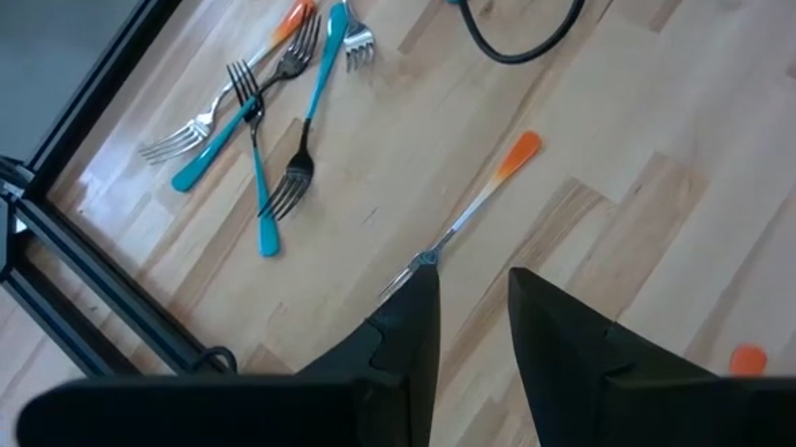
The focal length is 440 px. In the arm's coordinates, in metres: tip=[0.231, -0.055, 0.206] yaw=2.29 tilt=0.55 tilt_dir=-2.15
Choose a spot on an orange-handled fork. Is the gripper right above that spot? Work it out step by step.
Orange-handled fork: at (528, 144)
Spot straight below the gripper: (499, 287)
Error right in the image ~ 0.026 m
Error up in the image ~ 0.107 m
Image right, in the arm's axes = (cos(yaw), sin(yaw)) = (cos(2.29), sin(2.29)) = (-0.659, 0.752)
Image up, in the arm's axes = (-sin(yaw), cos(yaw)) = (-0.752, -0.659)
Move = error right * image right + error up * image up = 0.026 * (-0.659, 0.752) + 0.107 * (-0.752, -0.659) = (-0.098, -0.051) m
Target = tip + move = (0.231, -0.055) + (-0.098, -0.051) = (0.133, -0.106) m
Length of the move = sqrt((-0.098)**2 + (-0.051)**2) = 0.110 m
Lined up (within 0.02 m)? 0.110 >= 0.02, so no
